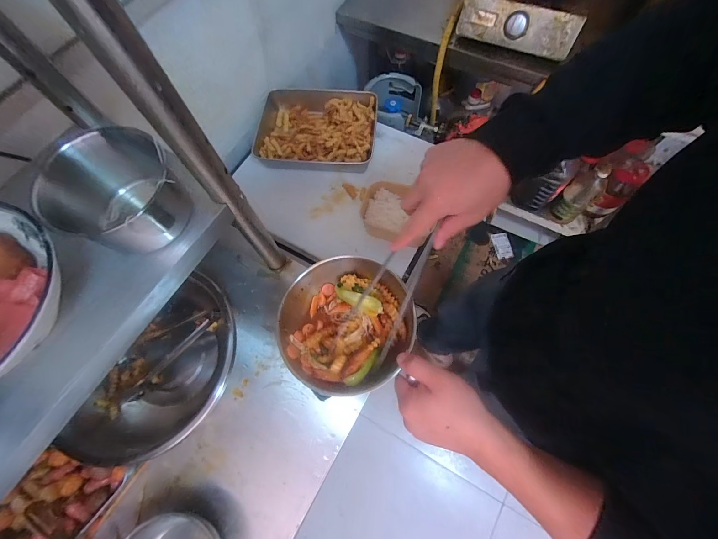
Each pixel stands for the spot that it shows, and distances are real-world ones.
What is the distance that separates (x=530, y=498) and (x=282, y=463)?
375mm

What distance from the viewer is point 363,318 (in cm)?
44.1

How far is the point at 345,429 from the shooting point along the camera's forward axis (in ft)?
1.677

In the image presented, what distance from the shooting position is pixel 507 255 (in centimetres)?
141.6

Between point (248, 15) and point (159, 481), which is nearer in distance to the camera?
point (159, 481)

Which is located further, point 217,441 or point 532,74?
point 532,74

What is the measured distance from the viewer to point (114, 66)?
22.8cm

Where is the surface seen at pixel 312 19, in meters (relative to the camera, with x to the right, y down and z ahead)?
(-0.131, -0.698, 0.855)

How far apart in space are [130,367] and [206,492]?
25.2cm

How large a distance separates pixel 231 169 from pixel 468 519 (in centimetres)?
157.5

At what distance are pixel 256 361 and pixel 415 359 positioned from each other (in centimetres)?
34.1

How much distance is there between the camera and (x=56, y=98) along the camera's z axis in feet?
1.313

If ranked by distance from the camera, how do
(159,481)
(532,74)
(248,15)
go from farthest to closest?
1. (532,74)
2. (248,15)
3. (159,481)

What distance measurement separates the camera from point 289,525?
467mm

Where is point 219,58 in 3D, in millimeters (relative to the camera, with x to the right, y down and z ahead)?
(-305, -460, 669)

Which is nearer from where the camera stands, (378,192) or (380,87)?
(378,192)

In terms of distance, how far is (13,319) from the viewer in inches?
11.71

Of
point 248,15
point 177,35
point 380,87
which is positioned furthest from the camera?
point 380,87

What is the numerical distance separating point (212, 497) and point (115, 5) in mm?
617

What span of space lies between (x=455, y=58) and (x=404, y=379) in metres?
0.885

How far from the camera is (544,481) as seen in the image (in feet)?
0.902

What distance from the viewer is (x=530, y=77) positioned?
79.4 centimetres

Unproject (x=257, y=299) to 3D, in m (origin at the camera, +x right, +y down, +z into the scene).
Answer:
(-0.199, 0.060, 0.603)
